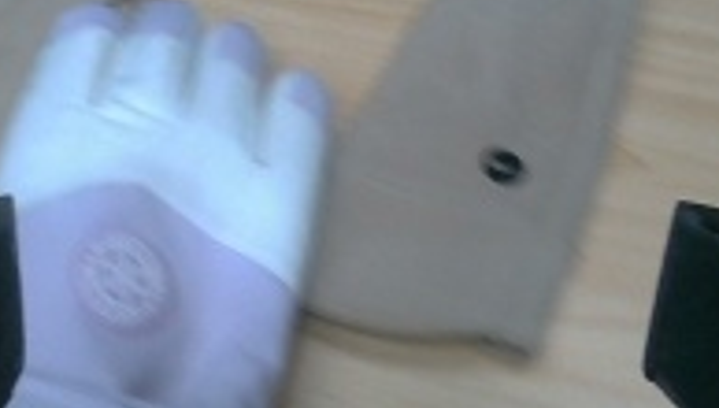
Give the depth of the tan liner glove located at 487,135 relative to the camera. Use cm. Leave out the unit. 29.3
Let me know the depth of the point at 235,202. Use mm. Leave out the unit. 245
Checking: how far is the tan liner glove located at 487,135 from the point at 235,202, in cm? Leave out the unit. 9.8
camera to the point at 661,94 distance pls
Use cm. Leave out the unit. 32.7
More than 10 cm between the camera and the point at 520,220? Yes.
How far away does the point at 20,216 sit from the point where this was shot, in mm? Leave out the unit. 227
